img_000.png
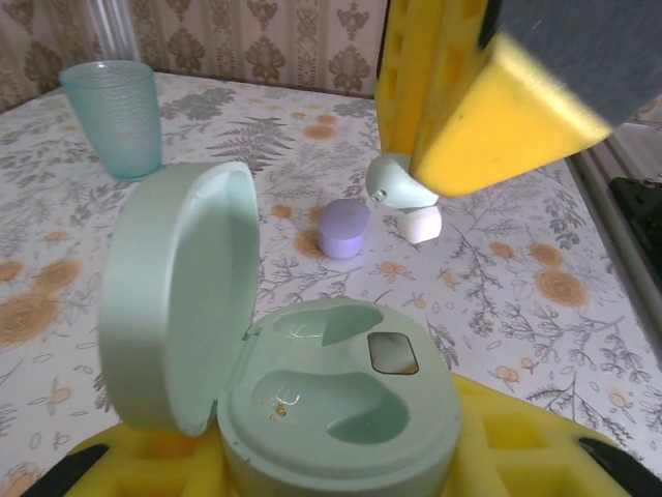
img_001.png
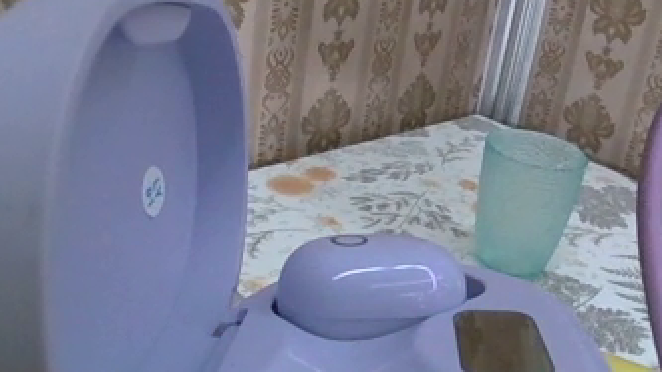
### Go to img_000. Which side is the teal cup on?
left

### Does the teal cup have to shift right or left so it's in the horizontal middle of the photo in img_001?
left

